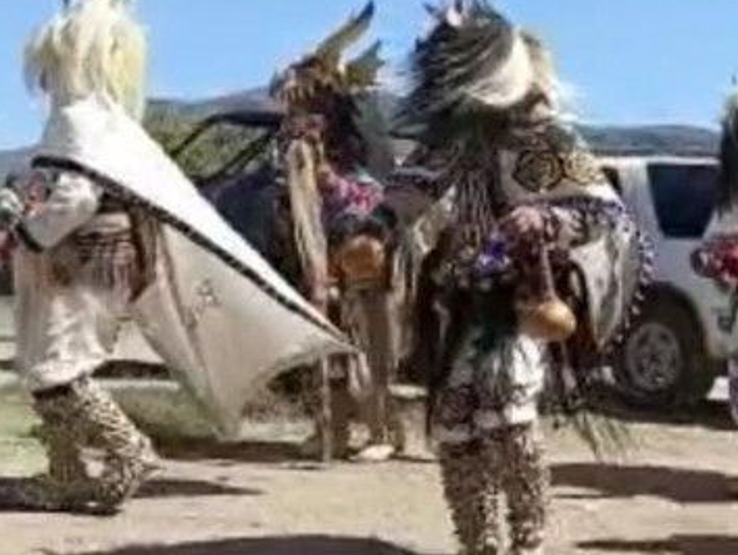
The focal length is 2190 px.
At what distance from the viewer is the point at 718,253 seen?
9534 millimetres

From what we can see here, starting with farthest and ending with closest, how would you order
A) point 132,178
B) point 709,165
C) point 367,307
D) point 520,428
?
point 709,165, point 367,307, point 132,178, point 520,428

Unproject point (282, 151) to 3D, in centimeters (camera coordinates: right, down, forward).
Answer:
(-43, -63, 1091)

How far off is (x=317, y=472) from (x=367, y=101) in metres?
1.81

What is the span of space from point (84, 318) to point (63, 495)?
728mm

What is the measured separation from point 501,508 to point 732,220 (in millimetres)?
2687

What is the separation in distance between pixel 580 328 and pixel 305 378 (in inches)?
167

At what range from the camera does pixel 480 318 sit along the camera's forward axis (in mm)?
7087

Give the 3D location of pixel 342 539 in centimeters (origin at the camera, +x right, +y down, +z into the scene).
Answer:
(-10, 100, 843)

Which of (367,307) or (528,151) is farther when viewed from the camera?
(367,307)

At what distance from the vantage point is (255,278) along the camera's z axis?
9017mm

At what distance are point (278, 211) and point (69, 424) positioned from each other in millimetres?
2502

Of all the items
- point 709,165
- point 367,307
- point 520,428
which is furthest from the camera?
point 709,165

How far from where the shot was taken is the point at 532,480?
23.6 feet

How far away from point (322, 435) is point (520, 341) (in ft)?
13.3

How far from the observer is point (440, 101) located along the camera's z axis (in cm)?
713

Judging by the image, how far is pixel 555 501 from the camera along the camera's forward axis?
9.56 metres

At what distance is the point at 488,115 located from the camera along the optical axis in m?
7.05

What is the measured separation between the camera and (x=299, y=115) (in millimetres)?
10798

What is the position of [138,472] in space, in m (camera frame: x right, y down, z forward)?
(-0.92, 0.78, 8.83)

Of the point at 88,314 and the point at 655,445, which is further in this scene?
the point at 655,445

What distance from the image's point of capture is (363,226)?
311 inches

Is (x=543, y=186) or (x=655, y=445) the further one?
(x=655, y=445)
